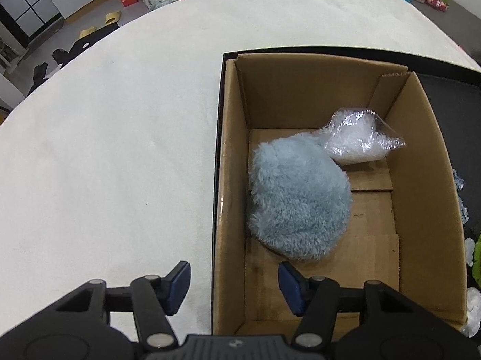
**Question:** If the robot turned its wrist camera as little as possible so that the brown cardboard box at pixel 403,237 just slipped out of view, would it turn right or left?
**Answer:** left

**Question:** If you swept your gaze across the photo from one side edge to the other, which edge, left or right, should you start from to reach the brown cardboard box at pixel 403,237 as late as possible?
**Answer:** left

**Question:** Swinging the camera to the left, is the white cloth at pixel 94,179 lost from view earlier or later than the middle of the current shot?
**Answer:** later

